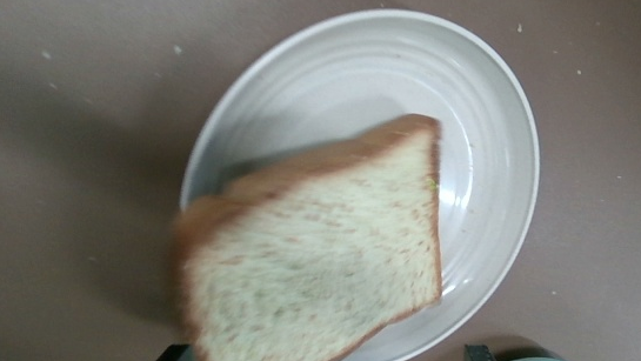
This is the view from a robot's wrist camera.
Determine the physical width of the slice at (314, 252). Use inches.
approx. 5.2 in
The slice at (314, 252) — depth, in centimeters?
approx. 20.3 cm
